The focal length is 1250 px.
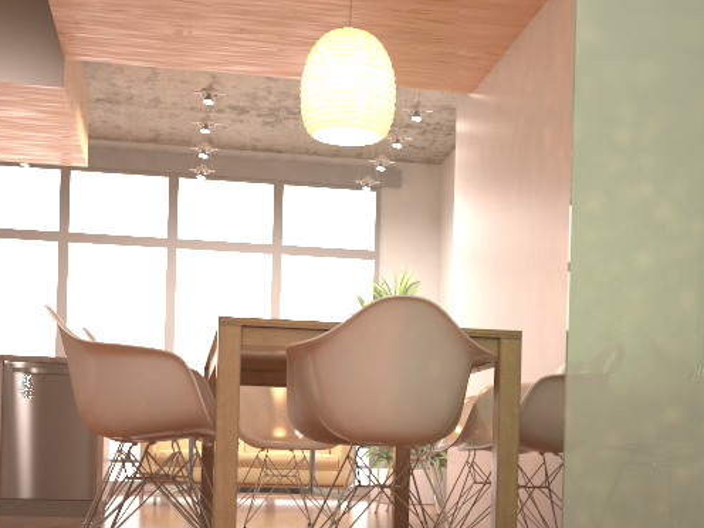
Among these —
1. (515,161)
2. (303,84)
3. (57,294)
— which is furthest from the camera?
(57,294)

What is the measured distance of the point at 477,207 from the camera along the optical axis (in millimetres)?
8101

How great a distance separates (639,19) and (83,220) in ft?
32.8

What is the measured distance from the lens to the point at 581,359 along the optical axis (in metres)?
2.79

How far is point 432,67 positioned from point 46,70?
2.38 metres

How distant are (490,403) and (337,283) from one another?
7.47 m

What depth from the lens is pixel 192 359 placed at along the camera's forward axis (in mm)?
12320

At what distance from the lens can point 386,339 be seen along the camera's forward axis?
3.87 meters

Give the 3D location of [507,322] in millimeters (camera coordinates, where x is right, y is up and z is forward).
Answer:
(890, -336, 7175)

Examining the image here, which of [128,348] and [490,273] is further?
[490,273]

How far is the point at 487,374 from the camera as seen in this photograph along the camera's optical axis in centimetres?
756

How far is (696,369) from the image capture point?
282 cm

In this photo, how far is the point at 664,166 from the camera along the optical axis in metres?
2.89

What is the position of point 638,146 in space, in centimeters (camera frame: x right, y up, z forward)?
(65, 26, 289)

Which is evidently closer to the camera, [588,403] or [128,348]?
[588,403]

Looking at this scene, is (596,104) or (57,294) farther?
(57,294)

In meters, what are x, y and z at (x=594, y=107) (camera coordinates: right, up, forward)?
(0.55, 0.35, 2.88)

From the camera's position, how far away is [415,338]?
12.7 feet

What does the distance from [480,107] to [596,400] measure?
18.3ft

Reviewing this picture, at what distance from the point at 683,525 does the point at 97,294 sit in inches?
396

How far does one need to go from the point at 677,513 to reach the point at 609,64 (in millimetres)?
1025

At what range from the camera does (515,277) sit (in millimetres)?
7061

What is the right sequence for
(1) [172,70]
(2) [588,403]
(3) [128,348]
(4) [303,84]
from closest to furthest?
(2) [588,403] < (3) [128,348] < (4) [303,84] < (1) [172,70]
